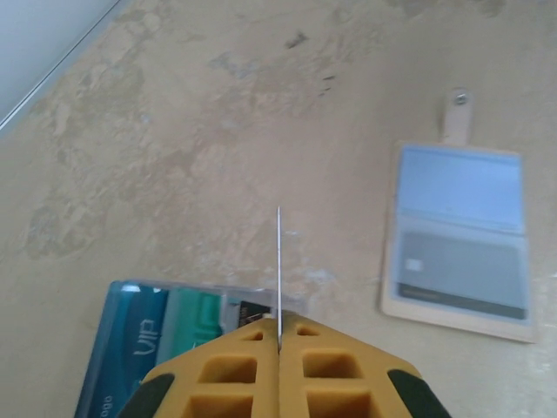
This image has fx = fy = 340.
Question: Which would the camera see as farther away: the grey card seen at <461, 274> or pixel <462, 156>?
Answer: Pixel <462, 156> is the farther one.

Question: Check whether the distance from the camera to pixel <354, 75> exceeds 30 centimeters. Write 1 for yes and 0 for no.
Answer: 1

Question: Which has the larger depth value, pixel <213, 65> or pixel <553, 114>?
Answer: Pixel <213, 65> is further away.

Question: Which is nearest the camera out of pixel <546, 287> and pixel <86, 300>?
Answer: I'd say pixel <546, 287>.

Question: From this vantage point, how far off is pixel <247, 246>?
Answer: Estimated at 29.3 centimeters.

